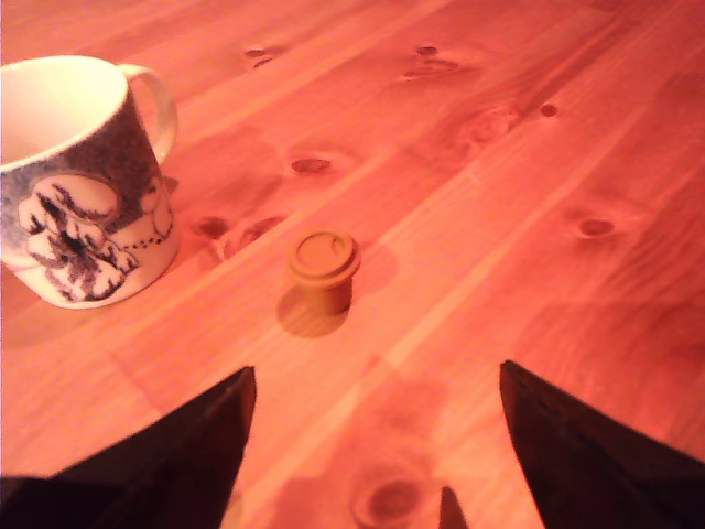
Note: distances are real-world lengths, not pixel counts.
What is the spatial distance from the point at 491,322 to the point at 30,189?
17.8 centimetres

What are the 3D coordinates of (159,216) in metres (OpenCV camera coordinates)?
(-0.087, -0.023, 0.222)

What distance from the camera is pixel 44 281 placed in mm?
208

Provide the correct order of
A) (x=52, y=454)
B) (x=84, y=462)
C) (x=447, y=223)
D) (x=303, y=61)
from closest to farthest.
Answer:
(x=84, y=462)
(x=52, y=454)
(x=447, y=223)
(x=303, y=61)

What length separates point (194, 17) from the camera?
0.43 metres

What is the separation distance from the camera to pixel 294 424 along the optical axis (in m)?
0.18

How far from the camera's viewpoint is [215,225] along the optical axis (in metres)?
0.26

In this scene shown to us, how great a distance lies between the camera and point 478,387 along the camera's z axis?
0.617ft

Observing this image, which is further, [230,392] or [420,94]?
[420,94]

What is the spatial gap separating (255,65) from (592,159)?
24.3 centimetres

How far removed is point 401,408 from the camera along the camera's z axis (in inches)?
7.26

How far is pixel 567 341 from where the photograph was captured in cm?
19.9

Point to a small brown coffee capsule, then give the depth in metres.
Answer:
(325, 269), 0.189 metres

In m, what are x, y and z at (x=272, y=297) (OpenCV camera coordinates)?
(-0.037, 0.013, 0.223)

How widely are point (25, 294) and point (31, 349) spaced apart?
0.04m

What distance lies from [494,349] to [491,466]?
0.152 feet

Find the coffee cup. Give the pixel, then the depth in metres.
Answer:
[78,182], 0.179 metres

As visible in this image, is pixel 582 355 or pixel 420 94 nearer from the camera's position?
pixel 582 355

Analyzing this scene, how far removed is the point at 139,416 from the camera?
18.9cm
